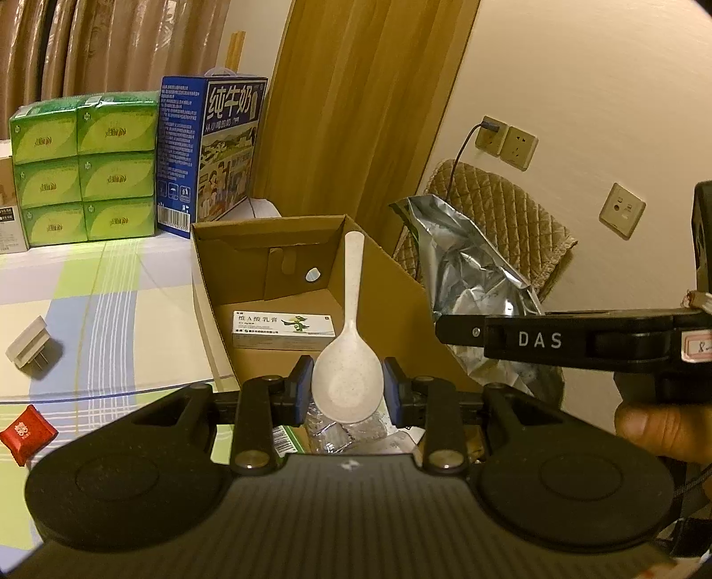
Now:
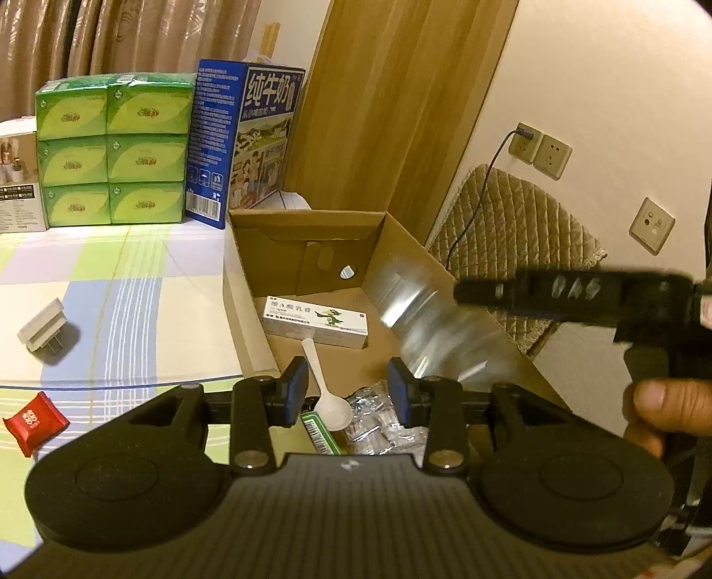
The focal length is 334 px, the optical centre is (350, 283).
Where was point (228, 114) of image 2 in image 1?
[191, 128]
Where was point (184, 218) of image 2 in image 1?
[156, 232]
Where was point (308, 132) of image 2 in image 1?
[273, 138]
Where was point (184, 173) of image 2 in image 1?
[153, 188]
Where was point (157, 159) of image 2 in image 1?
[127, 176]
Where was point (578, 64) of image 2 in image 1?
[542, 54]
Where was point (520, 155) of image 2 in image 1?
[487, 148]
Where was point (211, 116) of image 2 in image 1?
[176, 131]
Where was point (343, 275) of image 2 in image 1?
[308, 278]
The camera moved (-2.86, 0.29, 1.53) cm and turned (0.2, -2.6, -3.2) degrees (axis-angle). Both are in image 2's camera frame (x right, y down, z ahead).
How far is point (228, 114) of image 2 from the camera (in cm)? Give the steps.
Same point in image 1: (191, 128)
Lens distortion: too large to triangulate
Estimated depth ~ 42.7 cm
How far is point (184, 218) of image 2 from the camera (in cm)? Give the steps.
Same point in image 1: (156, 232)
Lens distortion: too large to triangulate
Estimated depth ~ 53.4 cm
